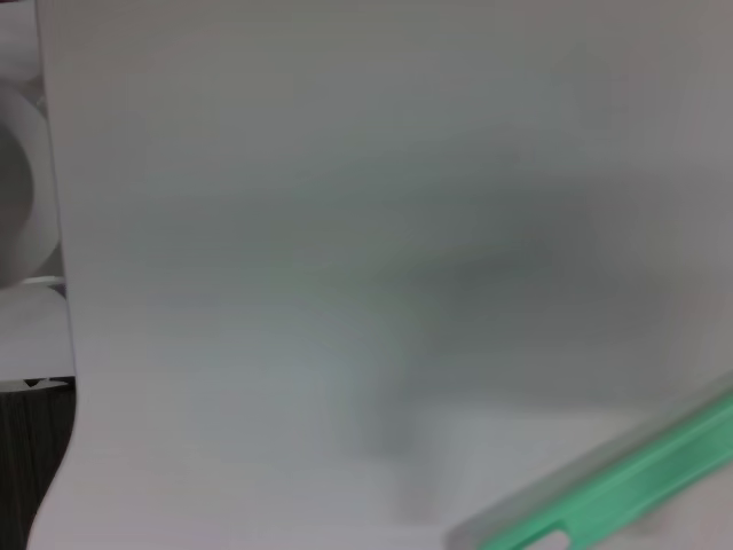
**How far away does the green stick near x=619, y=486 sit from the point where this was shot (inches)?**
8.0

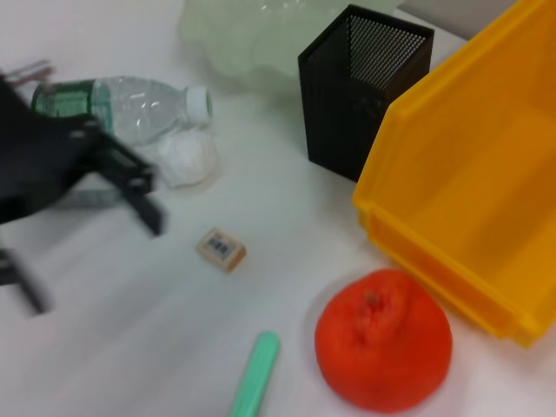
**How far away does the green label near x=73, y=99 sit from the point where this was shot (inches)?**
17.9

